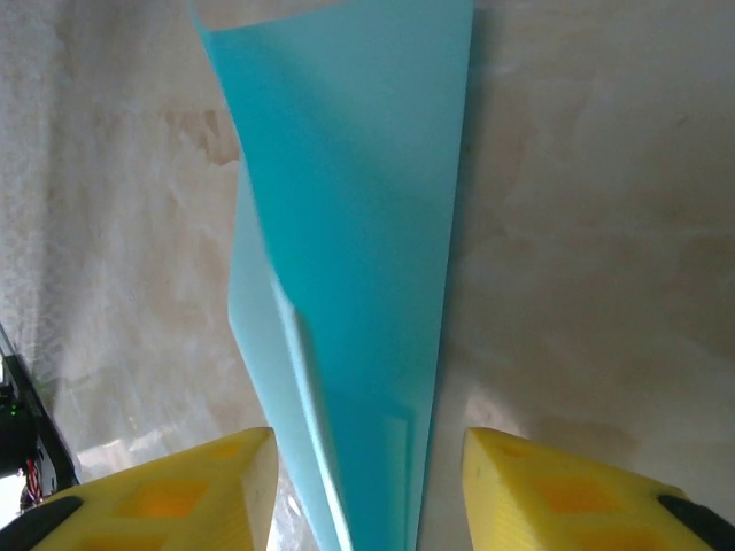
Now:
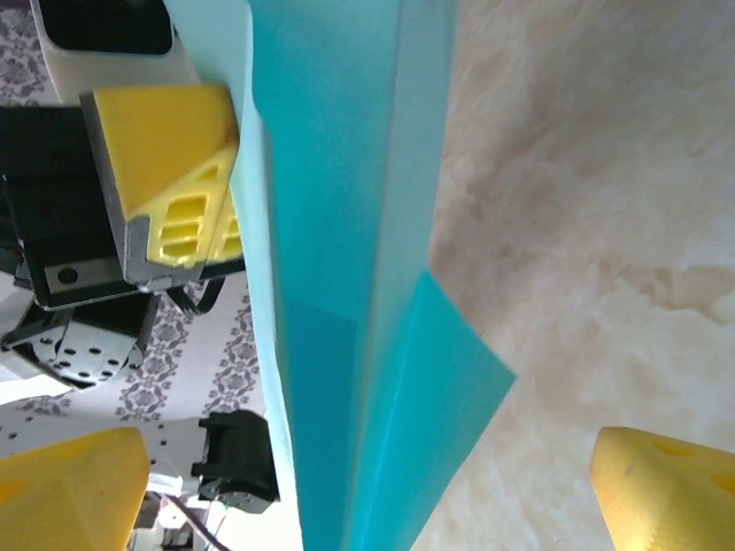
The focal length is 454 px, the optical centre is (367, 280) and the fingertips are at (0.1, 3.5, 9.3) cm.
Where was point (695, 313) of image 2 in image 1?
[238, 166]
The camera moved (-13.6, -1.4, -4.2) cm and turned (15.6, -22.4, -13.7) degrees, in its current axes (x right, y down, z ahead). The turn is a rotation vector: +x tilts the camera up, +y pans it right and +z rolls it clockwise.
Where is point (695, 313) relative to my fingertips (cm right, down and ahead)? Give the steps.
Match in image 1: (238, 166)
Lens distortion: small
With the camera's turn undone = (238, 166) rotated by (-15.6, 22.4, 13.7) degrees = (434, 289)
Disparity in x = 434 − 695 = -261 px
Pixels from centre = 434 − 367 = 67 px
Depth = (focal length × move right − pixels from centre × move ahead) / disparity = (454 × (-13.6) − 67 × (-4.2)) / (-261) = (-6174.4 − (-281.4)) / (-261) = -5893 / (-261) = 22.6 cm
Right of the camera ≈ 16.6 cm
Down from the camera ≈ 1.7 cm
From the fingertips = (right, down, depth) − fingertips = (16.6, 1.7, 22.6) − (0.1, 3.5, 9.3) = (16.5, -1.8, 13.3) cm
Between the fingers? no
